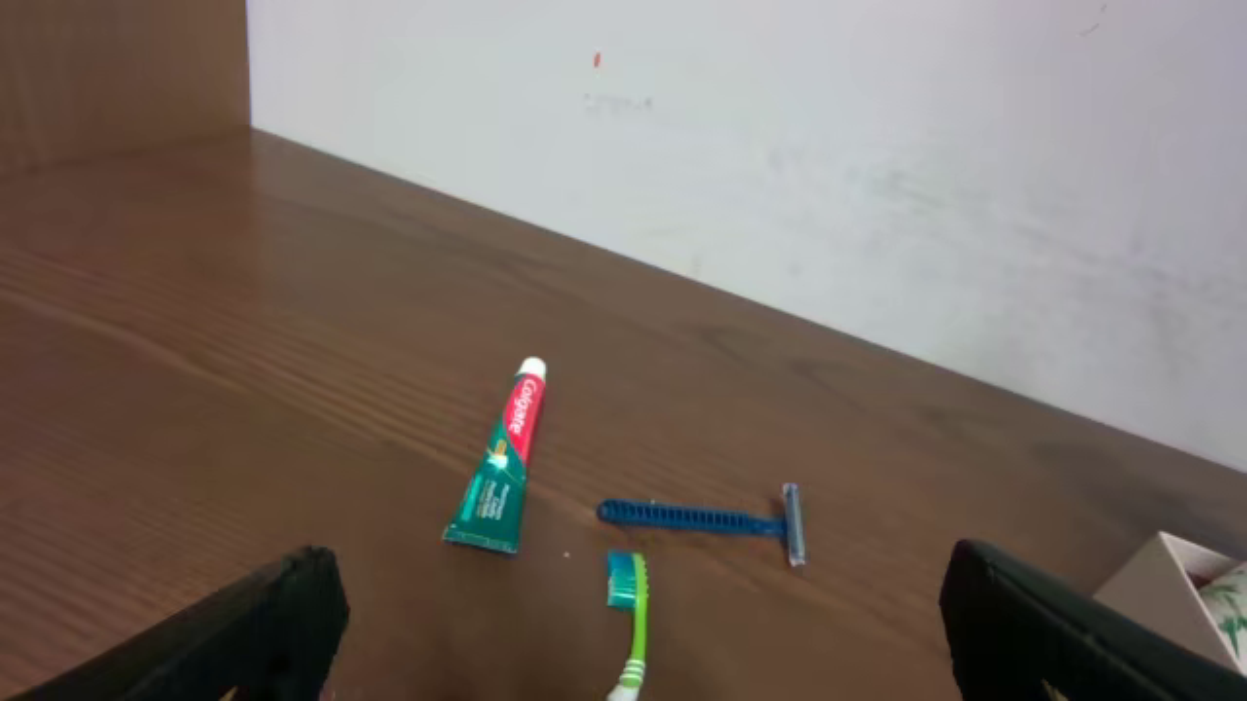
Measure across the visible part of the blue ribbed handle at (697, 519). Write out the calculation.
Real span ≈ 10.5 cm
Endpoints: (599, 510), (783, 527)
Span in pixels = √((783 − 599)² + (527 − 510)²) = 185 px
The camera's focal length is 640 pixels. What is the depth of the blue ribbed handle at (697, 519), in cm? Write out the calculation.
Depth = focal length × real span / span in pixels = 640 × 10.5 / 185 = 36.3 cm
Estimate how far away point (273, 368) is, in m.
0.364
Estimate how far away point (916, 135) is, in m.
0.520
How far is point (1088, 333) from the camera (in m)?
0.559
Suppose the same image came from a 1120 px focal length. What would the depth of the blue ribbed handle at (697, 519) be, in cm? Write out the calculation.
Depth = focal length × real span / span in pixels = 1120 × 10.5 / 185 = 63.6 cm
